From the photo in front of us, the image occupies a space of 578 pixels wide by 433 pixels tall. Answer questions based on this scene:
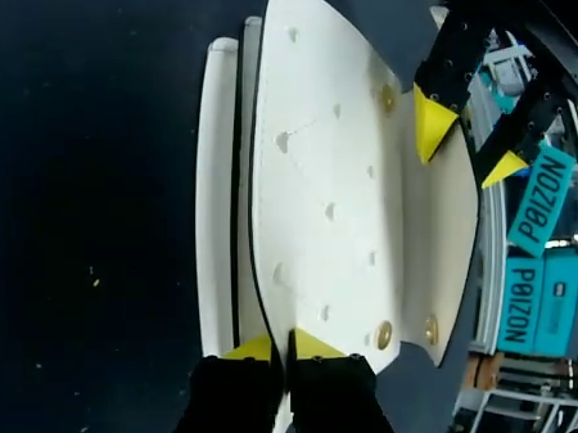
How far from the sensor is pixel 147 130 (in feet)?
0.37

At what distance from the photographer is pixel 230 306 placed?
0.13m

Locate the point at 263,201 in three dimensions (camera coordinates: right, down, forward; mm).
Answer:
(-9, -6, 102)

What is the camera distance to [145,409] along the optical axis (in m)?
0.10

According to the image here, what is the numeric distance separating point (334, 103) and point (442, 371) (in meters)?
0.40

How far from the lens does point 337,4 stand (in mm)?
210

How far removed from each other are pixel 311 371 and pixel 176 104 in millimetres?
131

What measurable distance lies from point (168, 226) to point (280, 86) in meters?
0.08

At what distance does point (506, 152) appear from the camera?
0.410 feet

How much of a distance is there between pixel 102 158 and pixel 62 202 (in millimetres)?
27

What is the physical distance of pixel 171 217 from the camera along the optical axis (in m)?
0.12

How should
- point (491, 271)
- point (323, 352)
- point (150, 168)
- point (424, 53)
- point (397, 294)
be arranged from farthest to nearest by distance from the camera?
point (491, 271) > point (424, 53) > point (397, 294) > point (150, 168) > point (323, 352)

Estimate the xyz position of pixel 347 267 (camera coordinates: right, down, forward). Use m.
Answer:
(0.032, 0.028, 0.144)

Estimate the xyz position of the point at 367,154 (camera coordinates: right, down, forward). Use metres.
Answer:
(0.048, -0.038, 0.159)

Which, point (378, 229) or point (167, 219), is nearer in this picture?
point (167, 219)

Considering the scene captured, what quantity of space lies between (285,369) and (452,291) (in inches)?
4.45

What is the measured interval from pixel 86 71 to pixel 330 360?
16.3cm

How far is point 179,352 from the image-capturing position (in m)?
0.11

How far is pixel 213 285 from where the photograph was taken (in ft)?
0.41

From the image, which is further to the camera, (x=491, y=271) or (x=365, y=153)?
(x=491, y=271)

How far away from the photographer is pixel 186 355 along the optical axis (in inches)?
4.54

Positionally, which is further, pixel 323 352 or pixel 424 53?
pixel 424 53

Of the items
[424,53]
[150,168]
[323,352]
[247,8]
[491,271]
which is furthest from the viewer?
[491,271]
